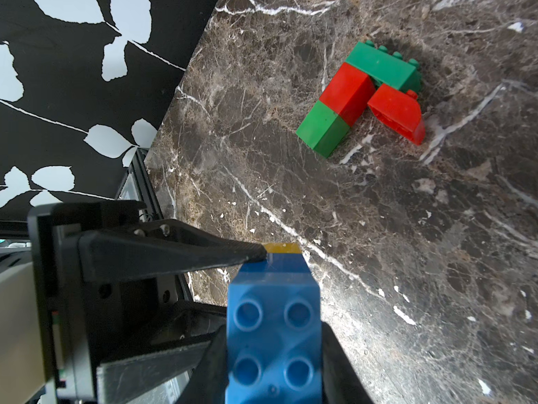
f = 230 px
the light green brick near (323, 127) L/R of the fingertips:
right
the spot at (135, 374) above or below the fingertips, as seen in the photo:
below
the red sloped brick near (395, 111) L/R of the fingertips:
right
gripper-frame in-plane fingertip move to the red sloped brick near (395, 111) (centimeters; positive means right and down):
10.0, -6.5
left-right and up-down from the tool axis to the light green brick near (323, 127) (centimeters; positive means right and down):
5.1, -4.7
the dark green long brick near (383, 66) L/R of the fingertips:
right
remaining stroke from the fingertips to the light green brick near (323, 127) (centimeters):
17.3
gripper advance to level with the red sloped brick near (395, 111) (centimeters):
13.7
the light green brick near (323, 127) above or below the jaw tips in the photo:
above
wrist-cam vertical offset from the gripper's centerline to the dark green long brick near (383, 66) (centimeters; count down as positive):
-9.6
